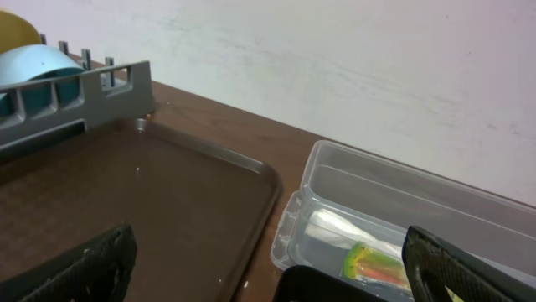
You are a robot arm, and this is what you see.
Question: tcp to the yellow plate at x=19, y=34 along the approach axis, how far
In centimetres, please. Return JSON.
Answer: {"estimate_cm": 28.9}

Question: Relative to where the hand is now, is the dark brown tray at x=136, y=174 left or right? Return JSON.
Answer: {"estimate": "left"}

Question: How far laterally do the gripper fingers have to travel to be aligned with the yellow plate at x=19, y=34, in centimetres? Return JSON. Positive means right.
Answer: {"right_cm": -30.7}

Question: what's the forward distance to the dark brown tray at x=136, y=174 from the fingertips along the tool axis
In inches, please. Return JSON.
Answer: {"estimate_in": 9.6}

